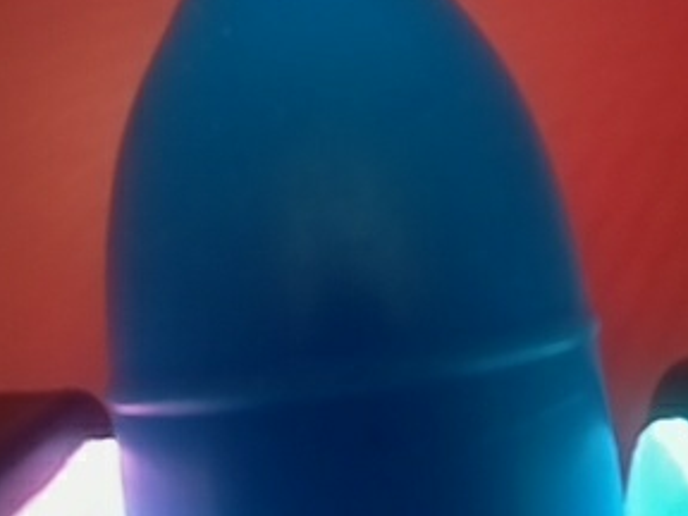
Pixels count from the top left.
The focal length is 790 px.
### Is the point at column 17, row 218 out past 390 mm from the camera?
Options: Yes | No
No

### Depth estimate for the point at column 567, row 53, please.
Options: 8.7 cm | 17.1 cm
17.1 cm

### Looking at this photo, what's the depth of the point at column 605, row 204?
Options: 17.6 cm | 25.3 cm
17.6 cm

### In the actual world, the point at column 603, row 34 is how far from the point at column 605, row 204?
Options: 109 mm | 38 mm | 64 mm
38 mm

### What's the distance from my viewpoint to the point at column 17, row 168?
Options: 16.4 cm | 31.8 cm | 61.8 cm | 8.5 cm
16.4 cm

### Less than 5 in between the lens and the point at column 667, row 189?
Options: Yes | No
No

